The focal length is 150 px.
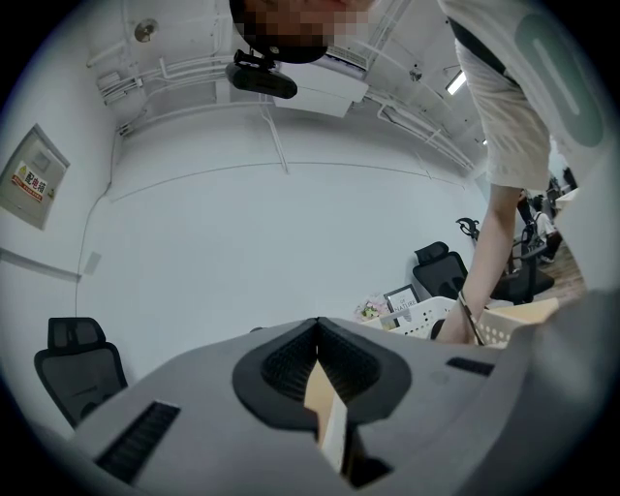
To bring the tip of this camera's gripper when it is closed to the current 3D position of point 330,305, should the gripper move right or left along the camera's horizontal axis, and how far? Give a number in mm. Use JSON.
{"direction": "right", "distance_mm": 114}

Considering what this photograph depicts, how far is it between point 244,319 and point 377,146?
232.5cm

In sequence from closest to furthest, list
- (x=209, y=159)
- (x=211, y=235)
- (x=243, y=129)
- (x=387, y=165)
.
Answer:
(x=211, y=235) → (x=209, y=159) → (x=243, y=129) → (x=387, y=165)

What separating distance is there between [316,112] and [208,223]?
1887 mm

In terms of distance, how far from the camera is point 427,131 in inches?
61.74

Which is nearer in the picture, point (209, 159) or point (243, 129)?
point (209, 159)

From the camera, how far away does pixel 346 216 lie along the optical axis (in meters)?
1.11

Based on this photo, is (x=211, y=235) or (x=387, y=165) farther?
(x=387, y=165)

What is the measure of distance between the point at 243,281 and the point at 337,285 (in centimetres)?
57.8

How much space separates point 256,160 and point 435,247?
169.8 centimetres

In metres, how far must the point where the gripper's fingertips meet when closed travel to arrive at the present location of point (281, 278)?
0.77

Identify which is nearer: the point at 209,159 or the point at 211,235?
the point at 211,235

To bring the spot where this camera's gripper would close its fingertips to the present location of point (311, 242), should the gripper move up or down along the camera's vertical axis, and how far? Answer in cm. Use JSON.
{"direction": "up", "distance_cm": 9.0}

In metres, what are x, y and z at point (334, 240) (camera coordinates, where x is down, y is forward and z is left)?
(-0.053, 1.019, -0.165)

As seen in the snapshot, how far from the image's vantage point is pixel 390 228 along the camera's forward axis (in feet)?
4.01

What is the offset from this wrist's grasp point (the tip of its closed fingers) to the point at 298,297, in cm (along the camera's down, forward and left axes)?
(24.1, 72.7, 8.1)

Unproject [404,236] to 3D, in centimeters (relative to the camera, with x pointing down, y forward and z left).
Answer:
(-10.8, 125.0, -88.4)

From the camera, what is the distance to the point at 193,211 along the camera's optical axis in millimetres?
787

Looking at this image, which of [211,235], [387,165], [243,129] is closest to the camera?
[211,235]

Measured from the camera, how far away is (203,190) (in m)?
0.85

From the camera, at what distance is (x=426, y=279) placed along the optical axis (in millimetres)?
994

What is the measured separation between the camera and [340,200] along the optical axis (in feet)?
3.75

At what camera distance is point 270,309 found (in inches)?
30.33

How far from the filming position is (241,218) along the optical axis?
0.88 metres

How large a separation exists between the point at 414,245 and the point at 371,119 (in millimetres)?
2269

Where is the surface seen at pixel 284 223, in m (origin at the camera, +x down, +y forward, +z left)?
(-0.165, 0.951, 0.178)

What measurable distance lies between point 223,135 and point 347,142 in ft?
4.26
